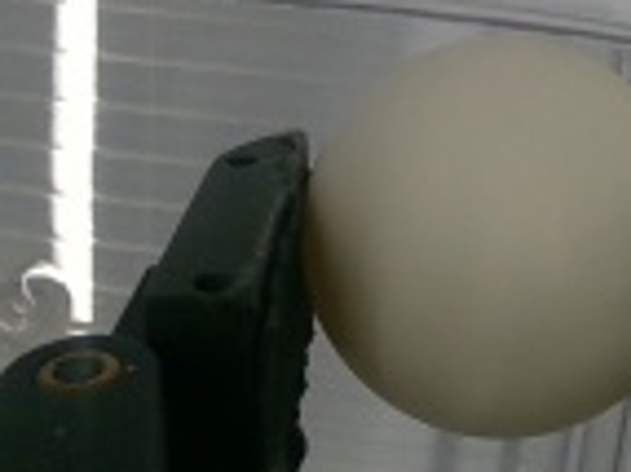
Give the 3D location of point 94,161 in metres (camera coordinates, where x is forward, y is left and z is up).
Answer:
(0.219, 0.049, 0.017)

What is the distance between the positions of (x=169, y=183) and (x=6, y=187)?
0.04 m

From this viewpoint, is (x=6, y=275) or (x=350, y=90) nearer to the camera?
(x=350, y=90)

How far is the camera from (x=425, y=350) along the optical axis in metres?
0.08

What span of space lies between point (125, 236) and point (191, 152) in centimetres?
2.6

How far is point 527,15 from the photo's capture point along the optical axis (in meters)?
0.19

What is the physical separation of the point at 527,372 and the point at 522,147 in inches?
0.73

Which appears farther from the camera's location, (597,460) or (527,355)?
(597,460)

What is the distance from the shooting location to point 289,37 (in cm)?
20.3

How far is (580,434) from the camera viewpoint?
22.5 cm

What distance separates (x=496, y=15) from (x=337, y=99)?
0.04 m

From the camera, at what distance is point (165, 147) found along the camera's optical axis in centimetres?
21.5

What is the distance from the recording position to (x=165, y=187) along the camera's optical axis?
0.22 m

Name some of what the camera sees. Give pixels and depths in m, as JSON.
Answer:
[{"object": "cream ball", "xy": [500, 231], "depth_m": 0.076}]

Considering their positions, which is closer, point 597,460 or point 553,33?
point 553,33

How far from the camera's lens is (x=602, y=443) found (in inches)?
8.88

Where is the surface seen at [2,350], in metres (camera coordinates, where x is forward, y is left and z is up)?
(0.239, 0.074, -0.027)

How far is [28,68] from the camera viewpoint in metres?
0.21
